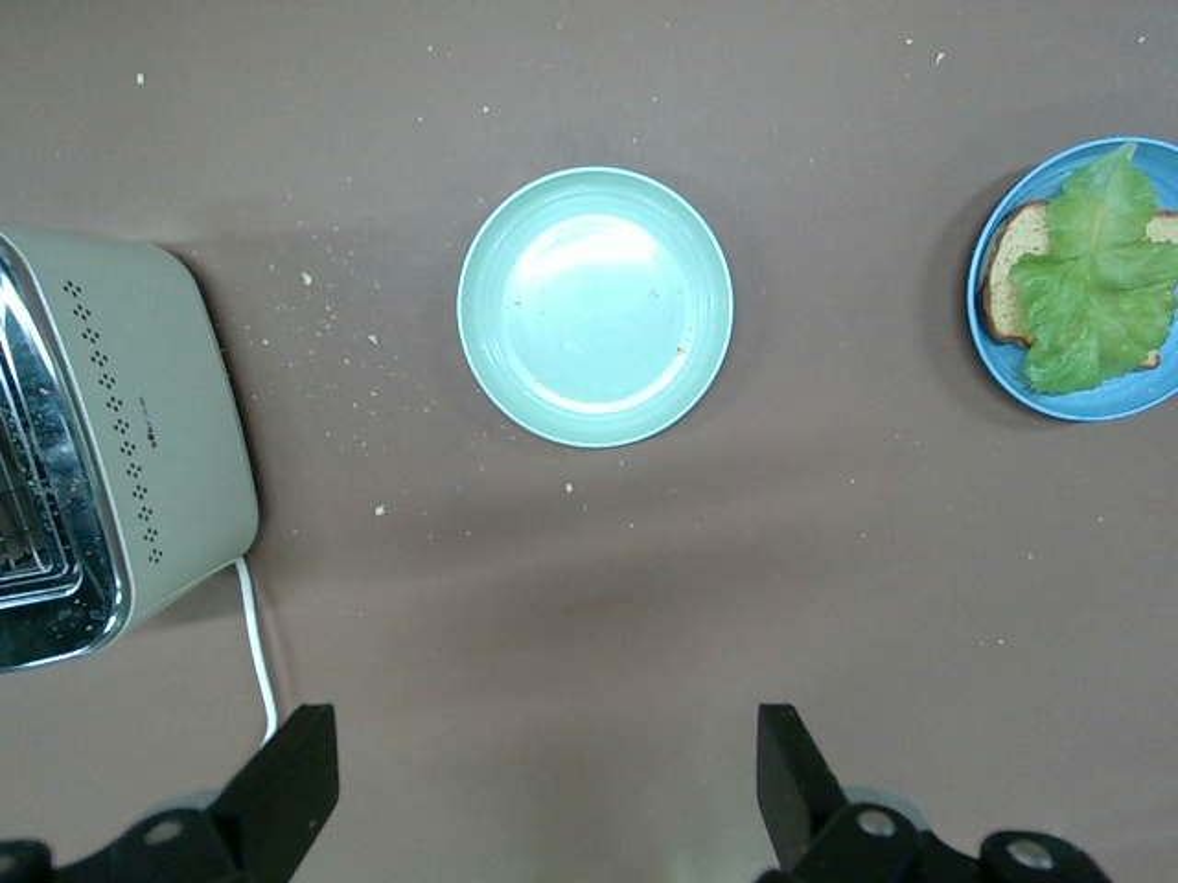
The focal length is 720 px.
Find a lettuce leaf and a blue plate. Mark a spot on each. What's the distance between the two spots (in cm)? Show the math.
Lettuce leaf: pixel (1097, 295), depth ≈ 49.3 cm
Blue plate: pixel (595, 289), depth ≈ 52.7 cm
Difference across the image ≈ 35.1 cm
Depth difference = 52.7 - 49.3 = 3.4 cm
Total distance = √(difference across the image² + depth difference²) = √(35.1² + 3.4²) = 35.3 cm
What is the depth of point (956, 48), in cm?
50.0
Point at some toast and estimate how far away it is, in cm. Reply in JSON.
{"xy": [1020, 238], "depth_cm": 50.1}
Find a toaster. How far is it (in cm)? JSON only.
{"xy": [129, 501], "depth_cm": 40.3}
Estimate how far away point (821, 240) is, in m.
0.52
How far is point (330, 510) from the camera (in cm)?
56.5
